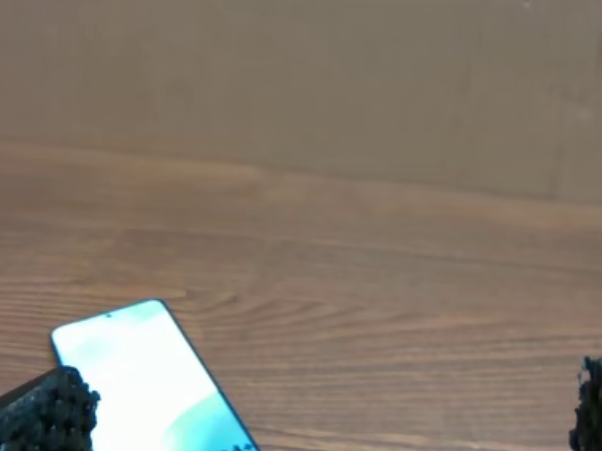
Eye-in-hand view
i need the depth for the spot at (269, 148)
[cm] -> 62.5 centimetres.
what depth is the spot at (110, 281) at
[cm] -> 41.3 centimetres.
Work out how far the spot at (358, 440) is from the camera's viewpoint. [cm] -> 30.1 centimetres.
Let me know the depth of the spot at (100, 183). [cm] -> 55.6 centimetres.
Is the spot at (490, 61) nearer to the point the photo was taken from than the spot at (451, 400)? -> No.
